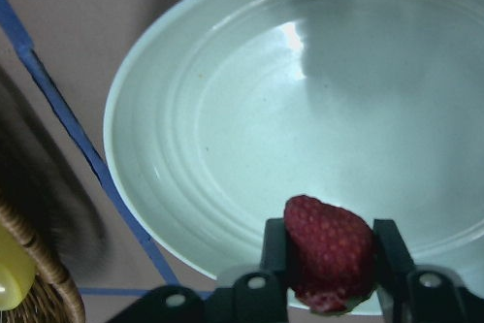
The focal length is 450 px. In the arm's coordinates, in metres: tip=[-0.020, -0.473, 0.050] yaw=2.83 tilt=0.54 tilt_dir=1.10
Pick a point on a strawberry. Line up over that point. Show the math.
Strawberry: pixel (332, 265)
Where the gripper would land: (337, 150)
Error right in the image ≈ 0.001 m
Error up in the image ≈ 0.021 m (as if seen from straight overhead; perspective puts the point's pixel below the landing spot)
Image right, in the arm's axes = (cos(yaw), sin(yaw)) = (cos(2.83), sin(2.83)) = (-0.952, 0.307)
Image up, in the arm's axes = (-sin(yaw), cos(yaw)) = (-0.307, -0.952)
Move = error right × image right + error up × image up = 0.001 × (-0.952, 0.307) + 0.021 × (-0.307, -0.952) = (-0.007, -0.020) m
Target = tip + move = (-0.020, -0.473) + (-0.007, -0.020) = (-0.027, -0.493) m
Distance to move = √((-0.007)² + (-0.020)²) = 0.021 m
Lined up already (within 0.02 m)? 0.021 ≥ 0.02, so no
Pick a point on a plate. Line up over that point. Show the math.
Plate: pixel (415, 87)
Where the gripper would land: (337, 150)
Error right in the image ≈ 0.028 m
Error up in the image ≈ 0.035 m
Image right, in the arm's axes = (cos(yaw), sin(yaw)) = (cos(2.83), sin(2.83)) = (-0.952, 0.307)
Image up, in the arm's axes = (-sin(yaw), cos(yaw)) = (-0.307, -0.952)
Move = error right × image right + error up × image up = 0.028 × (-0.952, 0.307) + 0.035 × (-0.307, -0.952) = (-0.037, -0.025) m
Target = tip + move = (-0.020, -0.473) + (-0.037, -0.025) = (-0.057, -0.498) m
Distance to move = √((-0.037)² + (-0.025)²) = 0.045 m
Lined up already (within 0.02 m)? 0.045 ≥ 0.02, so no
